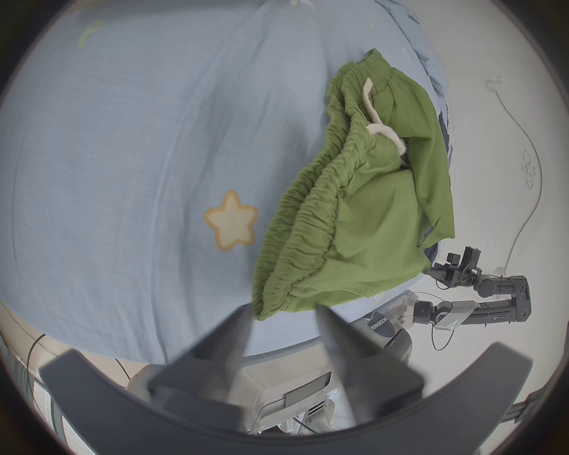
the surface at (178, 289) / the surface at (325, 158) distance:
0.124 m.
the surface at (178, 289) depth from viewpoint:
0.086 m.
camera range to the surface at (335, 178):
0.076 m.
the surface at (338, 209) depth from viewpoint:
0.084 m.
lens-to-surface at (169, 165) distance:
0.070 m.
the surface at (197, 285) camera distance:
0.092 m.
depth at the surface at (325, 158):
0.081 m.
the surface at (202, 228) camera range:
0.087 m.
